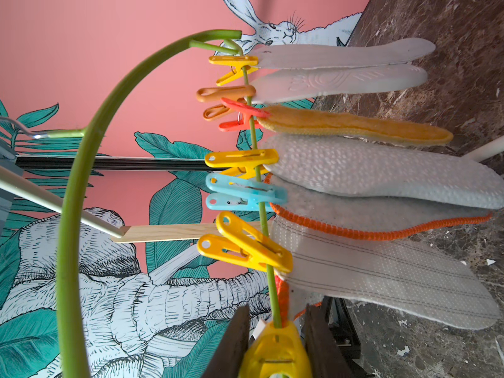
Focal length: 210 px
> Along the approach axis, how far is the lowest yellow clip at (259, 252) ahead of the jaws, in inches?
1.1 inches
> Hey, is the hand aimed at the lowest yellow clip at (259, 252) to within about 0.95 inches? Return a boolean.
true
